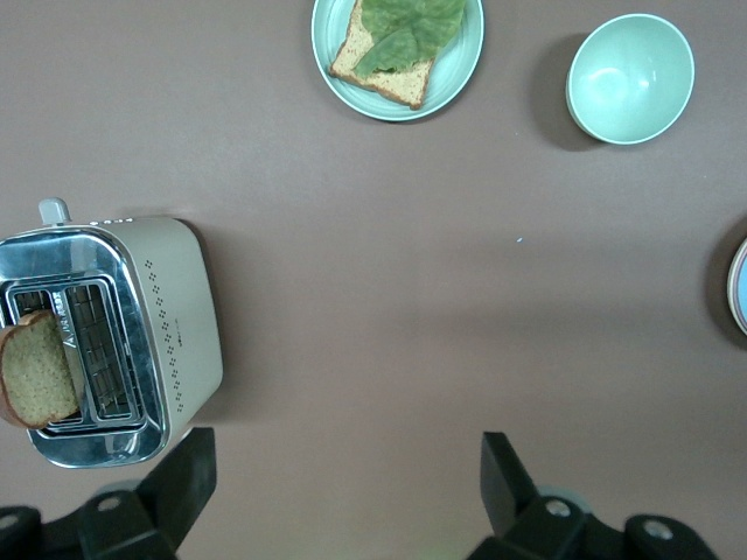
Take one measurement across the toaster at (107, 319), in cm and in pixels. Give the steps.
Real size ~ 24.7 cm
Edge pixels: (89, 223), (135, 462)
Apparent size = sqrt((135 - 89)**2 + (462 - 223)**2) = 243 px
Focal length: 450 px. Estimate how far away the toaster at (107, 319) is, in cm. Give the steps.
Depth = focal length * real size / apparent size = 450 * 24.7 / 243 = 45.7 cm
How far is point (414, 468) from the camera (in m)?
0.65
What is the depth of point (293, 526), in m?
0.67
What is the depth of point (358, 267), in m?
0.59
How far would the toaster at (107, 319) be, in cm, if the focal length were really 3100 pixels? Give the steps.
Depth = focal length * real size / apparent size = 3100 * 24.7 / 243 = 315.1 cm
